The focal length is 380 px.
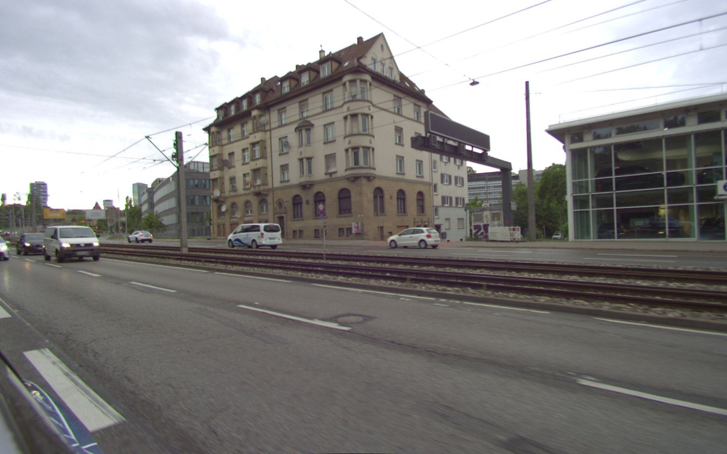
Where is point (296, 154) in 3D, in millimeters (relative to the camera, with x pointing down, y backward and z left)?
(-7774, -42547, 6897)

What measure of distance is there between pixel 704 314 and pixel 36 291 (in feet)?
48.0

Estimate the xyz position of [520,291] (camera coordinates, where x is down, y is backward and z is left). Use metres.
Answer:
(1.40, -8.28, -3.57)

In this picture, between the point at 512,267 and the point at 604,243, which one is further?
the point at 604,243

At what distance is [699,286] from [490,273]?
4.49m

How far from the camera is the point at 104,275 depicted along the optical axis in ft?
46.4

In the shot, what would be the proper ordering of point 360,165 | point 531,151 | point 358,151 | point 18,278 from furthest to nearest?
1. point 360,165
2. point 358,151
3. point 531,151
4. point 18,278

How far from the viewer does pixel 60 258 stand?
67.9 ft

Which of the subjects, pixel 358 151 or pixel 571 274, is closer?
pixel 571 274

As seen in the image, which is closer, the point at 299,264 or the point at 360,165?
the point at 299,264

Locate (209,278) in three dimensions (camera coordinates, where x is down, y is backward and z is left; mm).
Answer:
(1712, -12585, 4949)

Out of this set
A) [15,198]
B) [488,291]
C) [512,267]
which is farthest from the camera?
[15,198]

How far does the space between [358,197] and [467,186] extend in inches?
959

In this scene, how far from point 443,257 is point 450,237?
22.6 ft

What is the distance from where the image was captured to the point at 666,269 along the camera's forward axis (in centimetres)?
1052

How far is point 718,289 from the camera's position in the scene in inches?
290

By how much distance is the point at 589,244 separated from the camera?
22.8 meters

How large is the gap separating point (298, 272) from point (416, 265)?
4.62 metres

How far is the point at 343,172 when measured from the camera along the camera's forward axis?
125ft

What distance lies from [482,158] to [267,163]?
29.5m

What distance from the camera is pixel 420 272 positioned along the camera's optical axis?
1114 cm

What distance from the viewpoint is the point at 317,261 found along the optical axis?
16841 mm

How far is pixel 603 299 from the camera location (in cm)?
719
